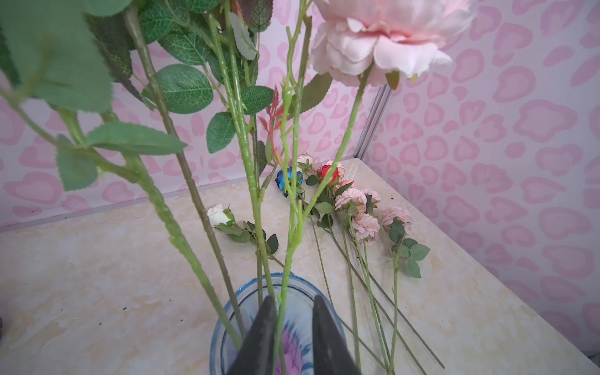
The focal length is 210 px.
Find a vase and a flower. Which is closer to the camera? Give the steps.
Vase: pixel (297, 333), depth ≈ 18.9 cm
Flower: pixel (397, 33), depth ≈ 10.0 cm
Depths: 10.0 < 18.9
Answer: flower
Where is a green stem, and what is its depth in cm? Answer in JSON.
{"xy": [130, 16], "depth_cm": 9.9}
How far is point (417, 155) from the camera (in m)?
0.69
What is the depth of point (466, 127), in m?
0.57
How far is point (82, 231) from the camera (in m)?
0.42
